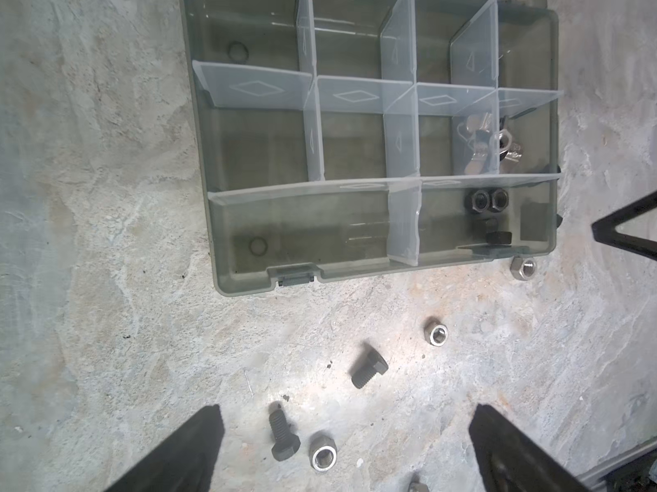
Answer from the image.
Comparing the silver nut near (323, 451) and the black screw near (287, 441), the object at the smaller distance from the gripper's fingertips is the black screw.
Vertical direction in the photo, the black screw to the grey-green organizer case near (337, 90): up.
